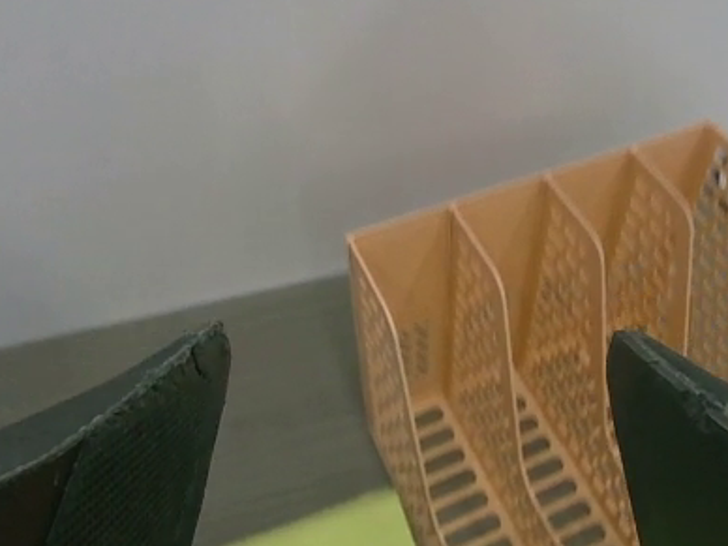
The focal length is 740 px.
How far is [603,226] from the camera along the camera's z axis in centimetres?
62.3

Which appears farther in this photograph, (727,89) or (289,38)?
(727,89)

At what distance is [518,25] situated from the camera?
0.668 meters

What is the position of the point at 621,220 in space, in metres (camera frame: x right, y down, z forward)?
(0.221, -0.045, 0.611)

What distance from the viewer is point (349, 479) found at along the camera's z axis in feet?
2.291

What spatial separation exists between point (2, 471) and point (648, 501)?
0.095 m

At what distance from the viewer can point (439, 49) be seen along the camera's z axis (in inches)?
26.32

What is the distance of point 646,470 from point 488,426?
524 millimetres

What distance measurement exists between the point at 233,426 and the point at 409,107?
1.167 ft

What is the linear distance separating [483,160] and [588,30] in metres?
0.175

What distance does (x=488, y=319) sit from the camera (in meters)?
0.533

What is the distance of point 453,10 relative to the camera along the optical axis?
2.101 feet

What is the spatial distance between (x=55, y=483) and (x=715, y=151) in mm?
611

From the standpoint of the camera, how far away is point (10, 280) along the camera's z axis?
2.481 feet

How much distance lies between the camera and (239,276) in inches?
32.87

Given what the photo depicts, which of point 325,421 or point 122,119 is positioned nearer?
point 122,119

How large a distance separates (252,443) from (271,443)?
0.018 meters

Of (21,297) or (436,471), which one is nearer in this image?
(436,471)

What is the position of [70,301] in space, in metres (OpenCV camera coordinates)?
(-0.302, 0.028, 0.798)

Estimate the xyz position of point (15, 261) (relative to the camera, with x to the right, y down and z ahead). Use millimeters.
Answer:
(-331, -12, 741)

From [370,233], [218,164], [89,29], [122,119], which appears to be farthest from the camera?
[218,164]

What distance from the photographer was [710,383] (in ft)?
0.353

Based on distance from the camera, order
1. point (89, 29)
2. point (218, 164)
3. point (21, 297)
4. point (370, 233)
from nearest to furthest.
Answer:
1. point (370, 233)
2. point (89, 29)
3. point (218, 164)
4. point (21, 297)
